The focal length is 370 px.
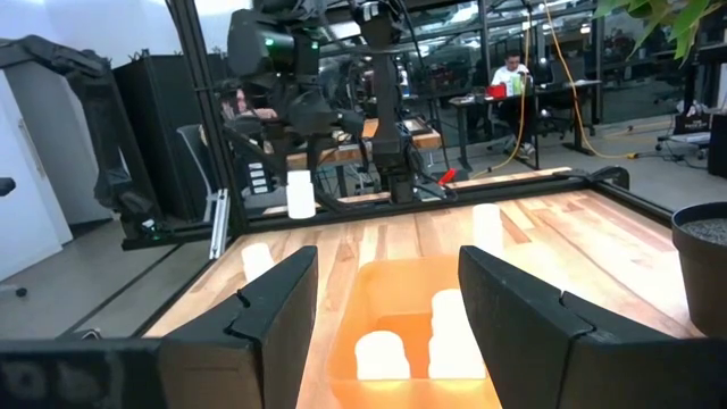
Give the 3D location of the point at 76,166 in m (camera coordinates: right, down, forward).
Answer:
(-2.982, -0.403, 3.831)

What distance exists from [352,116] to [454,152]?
12.342 ft

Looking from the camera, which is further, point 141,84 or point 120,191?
point 141,84

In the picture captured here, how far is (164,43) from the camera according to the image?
351.9cm

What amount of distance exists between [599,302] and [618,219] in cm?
24.7

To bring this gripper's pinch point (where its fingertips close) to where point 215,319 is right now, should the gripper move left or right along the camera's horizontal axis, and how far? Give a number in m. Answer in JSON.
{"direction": "left", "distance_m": 0.037}

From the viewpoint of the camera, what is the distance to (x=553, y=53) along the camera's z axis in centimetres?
375.0

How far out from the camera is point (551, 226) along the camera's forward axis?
589 mm

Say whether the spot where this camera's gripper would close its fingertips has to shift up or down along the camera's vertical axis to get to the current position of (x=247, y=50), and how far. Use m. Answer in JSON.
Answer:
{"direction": "up", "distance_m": 0.203}

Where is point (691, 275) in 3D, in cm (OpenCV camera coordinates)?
(28.6, 6.1, 31.7)

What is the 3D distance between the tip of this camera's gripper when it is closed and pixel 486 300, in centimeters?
3.0

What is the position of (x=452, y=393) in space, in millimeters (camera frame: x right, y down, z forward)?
(60, 123, 240)

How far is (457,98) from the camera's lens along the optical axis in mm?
3979

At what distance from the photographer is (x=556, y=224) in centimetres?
59.6

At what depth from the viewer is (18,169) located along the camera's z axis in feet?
11.30

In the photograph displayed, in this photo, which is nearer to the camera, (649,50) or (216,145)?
(216,145)

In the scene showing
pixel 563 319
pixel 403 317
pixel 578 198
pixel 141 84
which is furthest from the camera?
pixel 141 84

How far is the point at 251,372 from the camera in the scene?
0.06 m

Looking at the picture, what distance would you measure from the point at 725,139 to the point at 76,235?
20.532 ft

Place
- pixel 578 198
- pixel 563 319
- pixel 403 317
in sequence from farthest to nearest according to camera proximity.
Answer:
pixel 578 198 > pixel 403 317 > pixel 563 319

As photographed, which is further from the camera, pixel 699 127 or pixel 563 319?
pixel 699 127

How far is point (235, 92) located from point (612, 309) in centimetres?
51.0

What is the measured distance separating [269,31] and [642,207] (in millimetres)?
609

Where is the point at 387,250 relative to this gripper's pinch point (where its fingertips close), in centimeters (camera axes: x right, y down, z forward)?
(3.3, 5.6, 49.9)

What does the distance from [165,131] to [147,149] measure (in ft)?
1.13

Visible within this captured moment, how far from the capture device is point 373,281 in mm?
418

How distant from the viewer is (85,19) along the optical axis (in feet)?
11.56
